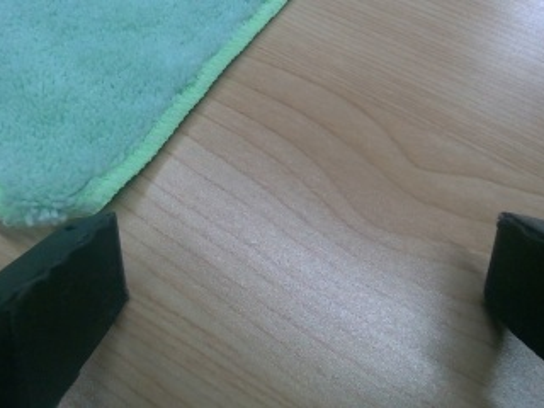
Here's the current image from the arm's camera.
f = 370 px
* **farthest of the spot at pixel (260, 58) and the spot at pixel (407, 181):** the spot at pixel (260, 58)
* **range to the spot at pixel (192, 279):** 10.0 cm
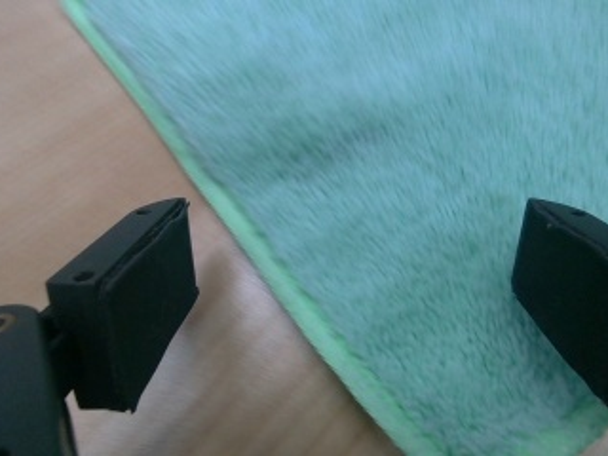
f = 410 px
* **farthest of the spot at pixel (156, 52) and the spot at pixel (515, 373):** the spot at pixel (156, 52)
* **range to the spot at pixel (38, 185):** 12.5 cm
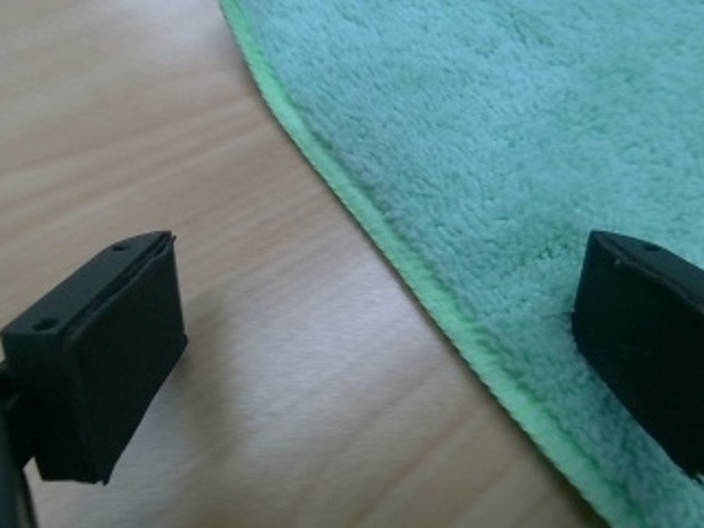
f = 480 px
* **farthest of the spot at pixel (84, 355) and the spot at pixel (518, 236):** the spot at pixel (518, 236)
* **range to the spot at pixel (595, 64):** 12.5 cm
